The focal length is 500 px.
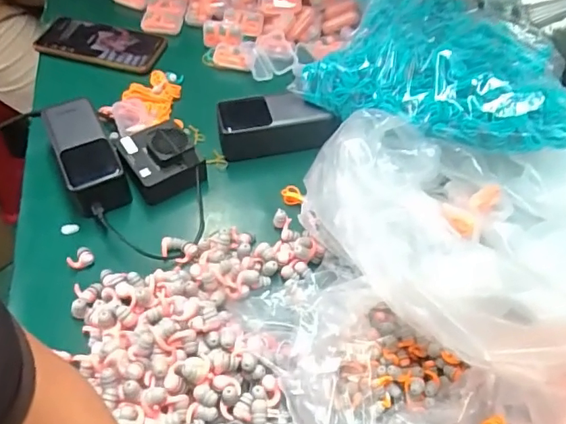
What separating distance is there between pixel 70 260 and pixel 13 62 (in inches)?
21.70

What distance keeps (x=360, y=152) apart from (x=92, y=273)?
28.8cm

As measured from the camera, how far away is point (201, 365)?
0.401 meters

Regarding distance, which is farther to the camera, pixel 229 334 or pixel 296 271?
pixel 296 271

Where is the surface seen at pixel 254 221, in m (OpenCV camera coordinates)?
(-0.030, 0.010, 0.541)

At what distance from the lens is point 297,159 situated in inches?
22.72

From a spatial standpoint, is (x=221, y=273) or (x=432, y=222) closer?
(x=432, y=222)

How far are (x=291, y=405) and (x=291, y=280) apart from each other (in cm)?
11.8

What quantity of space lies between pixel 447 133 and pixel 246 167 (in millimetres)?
224

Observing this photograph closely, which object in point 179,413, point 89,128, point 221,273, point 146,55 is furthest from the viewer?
point 146,55

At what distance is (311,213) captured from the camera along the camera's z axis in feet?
1.464

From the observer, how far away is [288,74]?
0.647m

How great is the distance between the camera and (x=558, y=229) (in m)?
0.463

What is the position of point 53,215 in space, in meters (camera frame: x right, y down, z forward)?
(-0.237, 0.003, 0.530)

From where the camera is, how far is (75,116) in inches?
21.53

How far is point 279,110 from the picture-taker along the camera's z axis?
0.563 meters

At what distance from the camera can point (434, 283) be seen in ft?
1.184

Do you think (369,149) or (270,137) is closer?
(369,149)

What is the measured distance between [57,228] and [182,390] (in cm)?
23.3

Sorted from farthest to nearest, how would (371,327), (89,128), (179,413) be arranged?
(89,128) > (371,327) > (179,413)

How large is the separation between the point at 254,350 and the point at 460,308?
6.82 inches

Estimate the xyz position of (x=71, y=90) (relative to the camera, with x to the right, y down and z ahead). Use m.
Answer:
(-0.302, -0.174, 0.730)

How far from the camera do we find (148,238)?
1.768 feet
